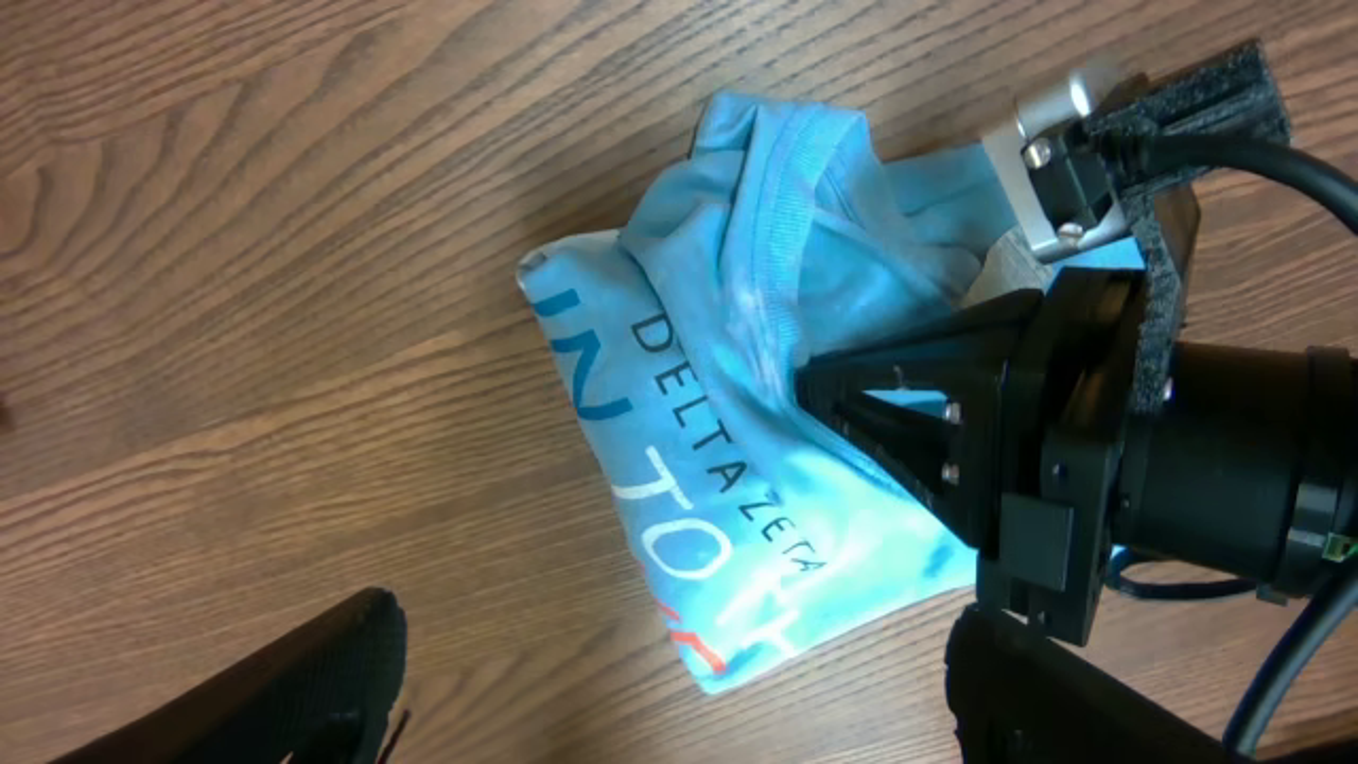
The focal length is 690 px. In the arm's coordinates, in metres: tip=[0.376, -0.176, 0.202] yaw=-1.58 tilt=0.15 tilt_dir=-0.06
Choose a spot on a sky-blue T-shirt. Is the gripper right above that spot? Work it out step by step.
Sky-blue T-shirt: pixel (701, 319)
Where the gripper would land: (677, 346)
Gap right in the image ≈ 0.009 m
Gap up in the image ≈ 0.009 m
Image right, in the arm's axes = (cos(yaw), sin(yaw)) = (cos(-1.58), sin(-1.58)) = (-0.009, -1.000)
Image up, in the arm's axes = (-sin(yaw), cos(yaw)) = (1.000, -0.009)
Move = gap right * image right + gap up * image up = 0.009 * (-0.009, -1.000) + 0.009 * (1.000, -0.009) = (0.009, -0.009) m
Goal = tip + move = (0.376, -0.176) + (0.009, -0.009) = (0.385, -0.185) m
Length of the move = sqrt(0.009^2 + (-0.009)^2) = 0.013 m
Lined up (within 0.02 m)? 0.013 < 0.02, so yes
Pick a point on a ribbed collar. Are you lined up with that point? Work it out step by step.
Ribbed collar: pixel (796, 202)
Where the gripper would land: (677, 346)
Gap right in the image ≈ 0.042 m
Gap up in the image ≈ 0.048 m
Image right, in the arm's axes = (cos(yaw), sin(yaw)) = (cos(-1.58), sin(-1.58)) = (-0.009, -1.000)
Image up, in the arm's axes = (-sin(yaw), cos(yaw)) = (1.000, -0.009)
Move = gap right * image right + gap up * image up = 0.042 * (-0.009, -1.000) + 0.048 * (1.000, -0.009) = (0.048, -0.042) m
Goal = tip + move = (0.376, -0.176) + (0.048, -0.042) = (0.424, -0.218) m
Length of the move = sqrt(0.048^2 + (-0.042)^2) = 0.064 m
Lined up (within 0.02 m)? 0.064 >= 0.02, so no
